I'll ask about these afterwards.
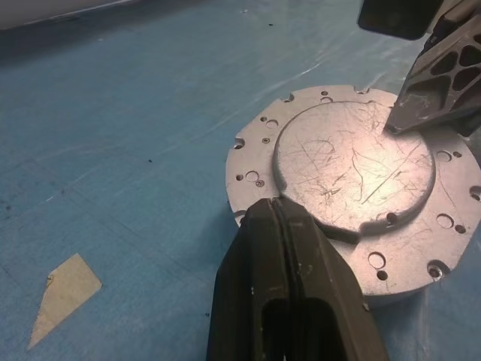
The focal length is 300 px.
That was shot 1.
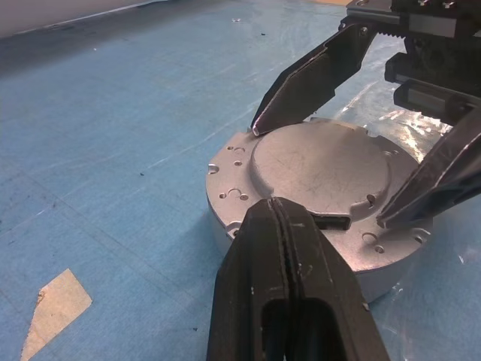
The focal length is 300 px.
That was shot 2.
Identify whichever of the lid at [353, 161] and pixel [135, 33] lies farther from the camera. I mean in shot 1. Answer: Pixel [135, 33].
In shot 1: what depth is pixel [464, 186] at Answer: 0.102 m.
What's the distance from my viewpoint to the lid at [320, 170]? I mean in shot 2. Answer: 0.114 m.
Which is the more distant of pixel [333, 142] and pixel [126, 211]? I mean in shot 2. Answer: Pixel [126, 211].
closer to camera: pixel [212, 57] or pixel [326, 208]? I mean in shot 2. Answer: Pixel [326, 208].
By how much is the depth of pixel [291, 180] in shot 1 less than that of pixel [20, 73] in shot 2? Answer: 0.199 m.
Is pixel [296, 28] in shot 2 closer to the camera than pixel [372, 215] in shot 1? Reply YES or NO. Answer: NO.
